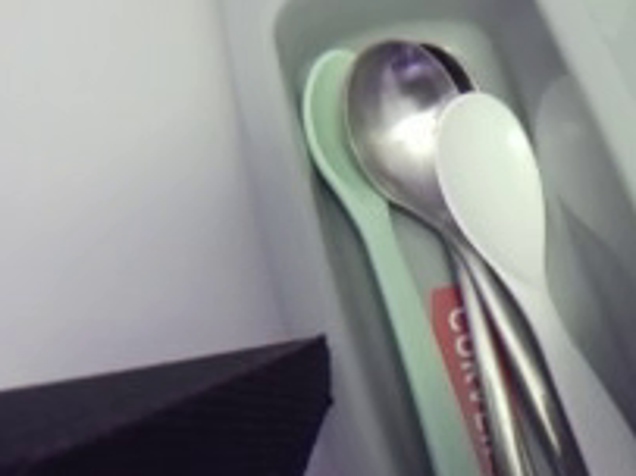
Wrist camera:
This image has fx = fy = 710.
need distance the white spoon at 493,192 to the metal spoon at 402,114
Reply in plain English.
distance from the white spoon at 493,192 to the metal spoon at 402,114 is roughly 27 mm
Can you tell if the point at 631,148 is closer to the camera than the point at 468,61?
Yes
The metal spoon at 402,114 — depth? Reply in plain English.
The metal spoon at 402,114 is at a depth of 155 mm.
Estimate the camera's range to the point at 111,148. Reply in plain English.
The camera depth at the point at 111,148 is 188 mm.
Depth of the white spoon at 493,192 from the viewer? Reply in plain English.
The distance between the lens and the white spoon at 493,192 is 153 mm.
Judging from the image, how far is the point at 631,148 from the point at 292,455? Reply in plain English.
The estimated distance from the point at 292,455 to the point at 631,148 is 82 mm.
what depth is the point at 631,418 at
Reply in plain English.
Seen from the camera, the point at 631,418 lies at a depth of 137 mm.
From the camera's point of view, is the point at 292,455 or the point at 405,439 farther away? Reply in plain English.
Of the point at 405,439 and the point at 292,455, the more distant from the viewpoint is the point at 405,439.
